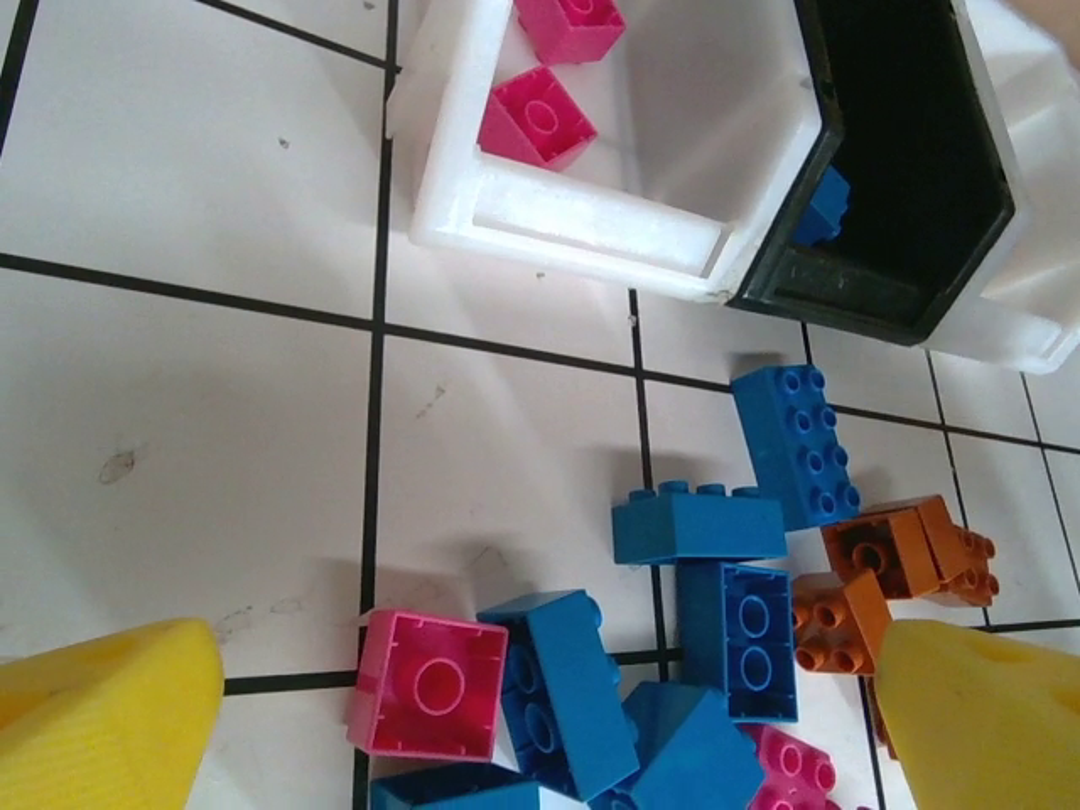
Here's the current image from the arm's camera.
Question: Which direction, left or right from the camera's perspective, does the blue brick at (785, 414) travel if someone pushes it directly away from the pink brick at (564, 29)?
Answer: right

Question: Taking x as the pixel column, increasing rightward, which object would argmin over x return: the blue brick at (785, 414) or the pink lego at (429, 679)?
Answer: the pink lego

